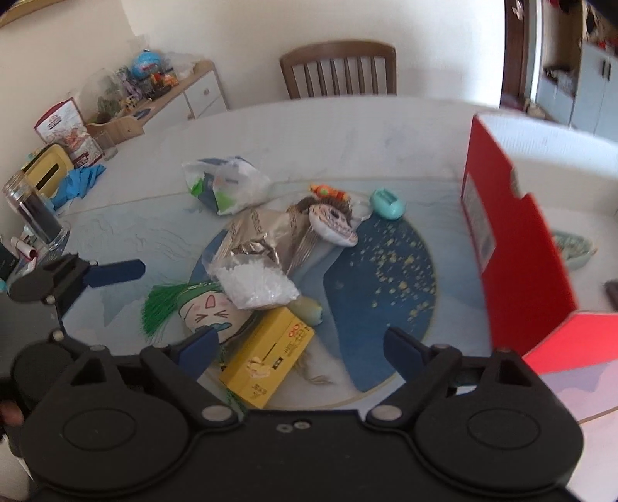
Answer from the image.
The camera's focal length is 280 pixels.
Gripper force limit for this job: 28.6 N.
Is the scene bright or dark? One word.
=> Bright
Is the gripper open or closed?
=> It is open.
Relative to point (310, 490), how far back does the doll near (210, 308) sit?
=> Close to 7.1 inches.
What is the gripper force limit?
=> The gripper force limit is 28.6 N.
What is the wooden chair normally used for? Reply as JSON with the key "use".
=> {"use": "sitting"}
